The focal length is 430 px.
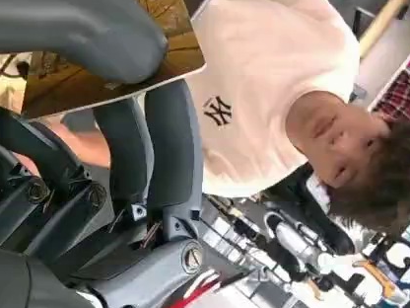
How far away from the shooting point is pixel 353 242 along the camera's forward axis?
6.855 ft

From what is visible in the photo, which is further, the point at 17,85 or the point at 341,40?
the point at 341,40

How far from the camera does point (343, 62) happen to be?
0.89 m

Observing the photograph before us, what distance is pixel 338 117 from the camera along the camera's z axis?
77.1cm

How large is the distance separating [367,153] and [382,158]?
0.03 meters

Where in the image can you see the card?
(74, 90)

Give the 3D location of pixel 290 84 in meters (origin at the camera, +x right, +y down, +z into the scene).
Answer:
(0.166, -0.137, 0.875)

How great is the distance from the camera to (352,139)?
747 millimetres

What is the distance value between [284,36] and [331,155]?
0.876ft

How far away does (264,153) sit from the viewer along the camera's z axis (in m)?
0.91

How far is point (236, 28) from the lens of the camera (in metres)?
0.89

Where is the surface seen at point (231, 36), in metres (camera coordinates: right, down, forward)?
(0.050, -0.237, 0.887)

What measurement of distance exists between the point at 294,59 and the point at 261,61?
0.06m

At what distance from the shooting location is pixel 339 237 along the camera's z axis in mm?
2114

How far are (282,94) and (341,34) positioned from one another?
166 millimetres

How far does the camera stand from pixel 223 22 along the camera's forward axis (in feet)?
2.92
